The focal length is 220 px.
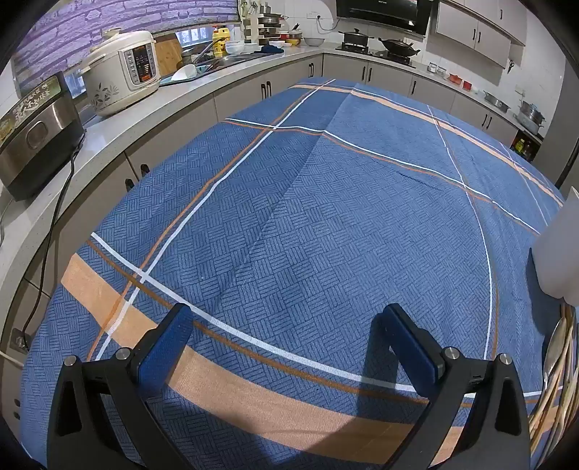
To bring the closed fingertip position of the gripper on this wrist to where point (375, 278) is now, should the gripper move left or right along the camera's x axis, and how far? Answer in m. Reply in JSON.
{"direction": "right", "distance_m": 0.051}

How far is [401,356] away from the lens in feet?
0.268

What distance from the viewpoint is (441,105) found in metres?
1.317

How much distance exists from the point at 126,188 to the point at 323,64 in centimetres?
189.0

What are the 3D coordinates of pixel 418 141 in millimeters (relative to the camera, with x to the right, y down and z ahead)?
(166, -128, 228)

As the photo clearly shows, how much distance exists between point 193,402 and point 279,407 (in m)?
0.042

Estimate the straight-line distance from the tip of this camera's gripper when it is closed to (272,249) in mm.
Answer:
31

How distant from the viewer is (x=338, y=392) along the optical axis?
0.086 m

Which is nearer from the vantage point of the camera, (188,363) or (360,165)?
(188,363)

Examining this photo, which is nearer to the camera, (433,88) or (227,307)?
(227,307)

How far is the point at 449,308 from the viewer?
107 millimetres

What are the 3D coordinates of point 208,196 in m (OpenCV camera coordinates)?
(-0.060, -0.033, 0.156)

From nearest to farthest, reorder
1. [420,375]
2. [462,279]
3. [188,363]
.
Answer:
[420,375] → [188,363] → [462,279]

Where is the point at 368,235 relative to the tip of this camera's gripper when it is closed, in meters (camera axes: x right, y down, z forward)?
(0.052, -0.038, 0.008)

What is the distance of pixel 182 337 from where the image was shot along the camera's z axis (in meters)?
0.090

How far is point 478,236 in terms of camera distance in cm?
14.0

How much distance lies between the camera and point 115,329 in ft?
0.308

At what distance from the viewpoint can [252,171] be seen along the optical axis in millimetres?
174

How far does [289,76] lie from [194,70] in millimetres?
556

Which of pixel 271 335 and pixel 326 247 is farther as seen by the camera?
pixel 326 247

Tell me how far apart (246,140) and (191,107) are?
473mm

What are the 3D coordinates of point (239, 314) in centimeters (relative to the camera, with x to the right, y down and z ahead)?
(-2.5, 3.8, 10.8)

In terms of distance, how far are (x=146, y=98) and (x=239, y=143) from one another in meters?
0.629

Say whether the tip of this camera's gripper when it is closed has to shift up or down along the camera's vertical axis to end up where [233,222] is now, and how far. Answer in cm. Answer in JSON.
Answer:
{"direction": "up", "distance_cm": 4.7}

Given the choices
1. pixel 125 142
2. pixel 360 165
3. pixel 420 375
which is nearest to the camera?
pixel 420 375

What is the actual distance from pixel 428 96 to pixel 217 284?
2.132 metres

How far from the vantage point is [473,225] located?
0.481 feet
